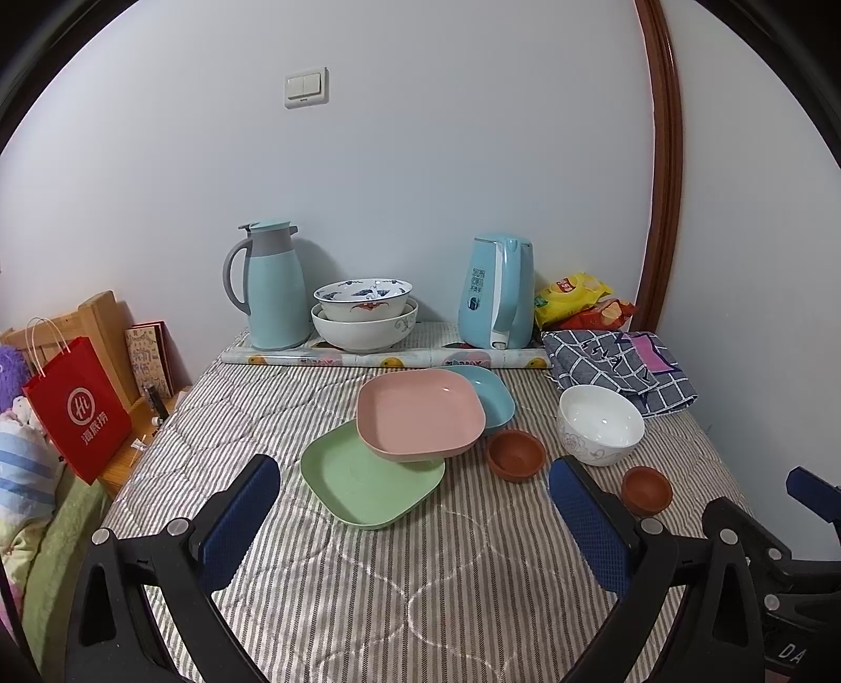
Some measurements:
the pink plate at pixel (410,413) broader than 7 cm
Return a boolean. True
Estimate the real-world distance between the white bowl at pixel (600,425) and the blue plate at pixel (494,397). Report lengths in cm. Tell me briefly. Roughly 16.0 cm in a straight line.
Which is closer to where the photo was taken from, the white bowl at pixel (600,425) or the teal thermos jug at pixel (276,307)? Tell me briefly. Closer: the white bowl
